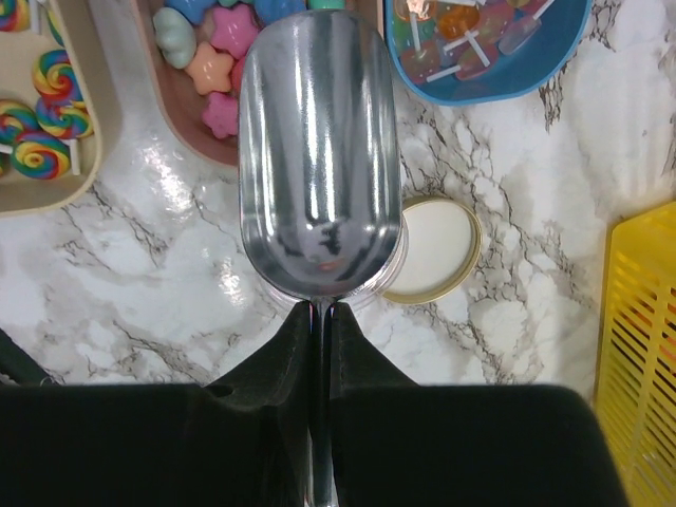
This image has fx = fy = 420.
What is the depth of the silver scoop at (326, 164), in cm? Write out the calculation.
Actual size ≈ 5.4 cm
Edges: (240, 166), (397, 163)
Size in pixels = √((397 - 240)² + (166 - 163)²) = 157 px
Depth = focal length · actual size / size in pixels = 420 · 5.4 / 157 = 14.4 cm
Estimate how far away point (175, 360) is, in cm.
30.3
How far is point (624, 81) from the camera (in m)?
0.269
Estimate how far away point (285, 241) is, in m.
0.139
